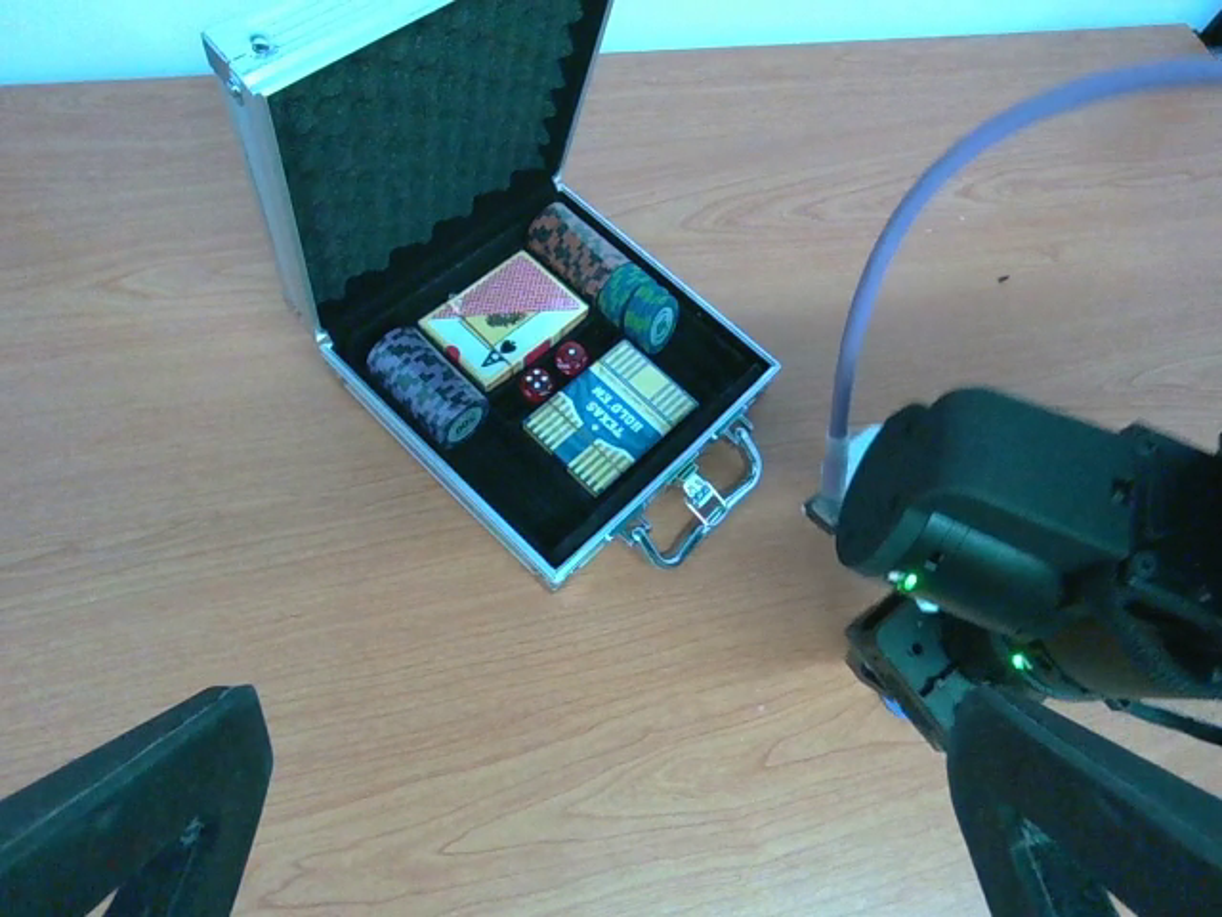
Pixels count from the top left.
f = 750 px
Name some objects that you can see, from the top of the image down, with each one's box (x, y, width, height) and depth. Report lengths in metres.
1. silver aluminum case: [202, 0, 579, 590]; 0.265 m
2. poker chip stack: [527, 204, 153, 151]; 0.484 m
3. poker chip stack: [367, 329, 122, 120]; 0.430 m
4. red die: [556, 340, 32, 38]; 0.480 m
5. blue card deck: [525, 342, 172, 153]; 0.457 m
6. red die: [519, 367, 35, 38]; 0.468 m

